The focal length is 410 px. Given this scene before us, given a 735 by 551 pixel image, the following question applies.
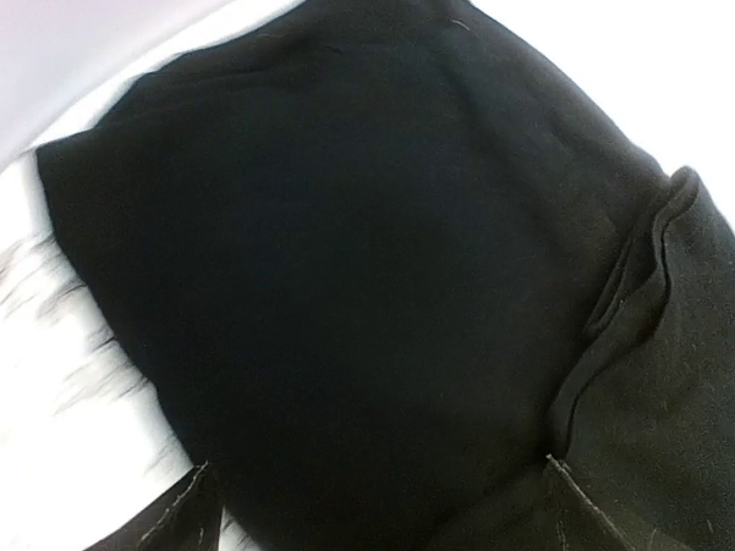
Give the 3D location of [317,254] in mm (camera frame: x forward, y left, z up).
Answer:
(169, 21, 9)

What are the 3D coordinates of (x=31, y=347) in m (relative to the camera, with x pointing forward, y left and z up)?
(0.162, 0.174, -0.037)

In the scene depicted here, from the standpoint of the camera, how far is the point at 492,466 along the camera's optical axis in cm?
14.1

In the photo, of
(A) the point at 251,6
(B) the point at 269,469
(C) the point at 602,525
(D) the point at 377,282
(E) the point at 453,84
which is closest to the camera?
(C) the point at 602,525

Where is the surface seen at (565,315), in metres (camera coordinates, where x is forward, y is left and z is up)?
(0.161, -0.084, -0.017)

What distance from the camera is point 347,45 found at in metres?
0.203

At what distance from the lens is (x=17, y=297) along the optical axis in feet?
0.555

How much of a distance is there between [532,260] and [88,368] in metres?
0.209

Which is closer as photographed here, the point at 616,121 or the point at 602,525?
the point at 602,525

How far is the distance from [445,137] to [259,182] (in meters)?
0.089

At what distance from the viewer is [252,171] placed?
0.181 m

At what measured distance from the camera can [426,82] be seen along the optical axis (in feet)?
0.641

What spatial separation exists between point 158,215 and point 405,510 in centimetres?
16.4

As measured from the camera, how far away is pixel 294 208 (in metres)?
0.176

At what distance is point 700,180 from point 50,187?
38.8 centimetres

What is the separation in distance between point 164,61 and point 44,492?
254 millimetres

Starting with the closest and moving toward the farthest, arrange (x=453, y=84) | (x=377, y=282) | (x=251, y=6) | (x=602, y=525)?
(x=602, y=525) → (x=377, y=282) → (x=453, y=84) → (x=251, y=6)

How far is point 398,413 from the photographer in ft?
0.487

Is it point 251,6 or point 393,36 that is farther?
point 251,6

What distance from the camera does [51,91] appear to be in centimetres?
20.6

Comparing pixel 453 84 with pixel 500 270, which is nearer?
pixel 500 270

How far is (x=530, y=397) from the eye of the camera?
149 millimetres
